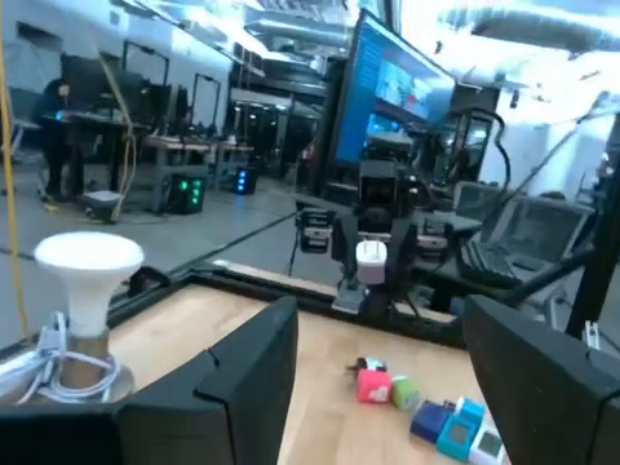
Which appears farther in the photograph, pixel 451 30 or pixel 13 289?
pixel 451 30

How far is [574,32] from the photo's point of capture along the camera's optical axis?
4088 millimetres

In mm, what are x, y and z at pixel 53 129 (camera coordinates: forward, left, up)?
(4268, 2501, 1004)

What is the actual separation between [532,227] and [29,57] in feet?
17.838

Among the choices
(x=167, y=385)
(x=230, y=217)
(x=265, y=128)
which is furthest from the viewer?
(x=265, y=128)

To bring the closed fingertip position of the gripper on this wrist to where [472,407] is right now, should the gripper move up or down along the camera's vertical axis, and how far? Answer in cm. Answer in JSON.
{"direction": "down", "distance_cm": 20.1}

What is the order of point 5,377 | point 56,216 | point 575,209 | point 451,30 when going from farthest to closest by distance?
1. point 451,30
2. point 56,216
3. point 575,209
4. point 5,377

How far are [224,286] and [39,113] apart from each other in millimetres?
4490

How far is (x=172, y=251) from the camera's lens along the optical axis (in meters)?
3.721

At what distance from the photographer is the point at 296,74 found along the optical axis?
18.589 ft

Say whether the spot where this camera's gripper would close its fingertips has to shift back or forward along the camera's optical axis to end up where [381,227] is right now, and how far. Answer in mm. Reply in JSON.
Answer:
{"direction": "forward", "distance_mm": 385}

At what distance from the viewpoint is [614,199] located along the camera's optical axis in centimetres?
65.6

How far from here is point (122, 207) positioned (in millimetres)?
4747

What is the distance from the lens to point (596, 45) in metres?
4.083

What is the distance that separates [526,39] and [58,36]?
527.7 centimetres

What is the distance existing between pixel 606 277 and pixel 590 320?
8.2cm

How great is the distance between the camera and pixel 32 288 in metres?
2.598

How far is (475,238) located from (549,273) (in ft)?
2.517

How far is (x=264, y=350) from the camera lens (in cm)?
7.6

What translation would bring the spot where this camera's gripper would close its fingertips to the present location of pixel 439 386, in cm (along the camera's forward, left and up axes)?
(49.6, -17.5, -20.9)

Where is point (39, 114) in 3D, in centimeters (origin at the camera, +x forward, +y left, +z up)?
(432.5, 267.0, 116.9)

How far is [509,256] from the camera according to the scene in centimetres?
131.6

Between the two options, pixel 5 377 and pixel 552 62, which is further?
pixel 552 62

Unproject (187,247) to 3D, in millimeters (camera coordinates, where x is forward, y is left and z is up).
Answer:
(3886, 1099, -137)

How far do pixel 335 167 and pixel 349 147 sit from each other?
7.9cm

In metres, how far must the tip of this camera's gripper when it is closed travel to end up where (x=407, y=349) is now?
0.644

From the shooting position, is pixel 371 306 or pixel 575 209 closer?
pixel 371 306
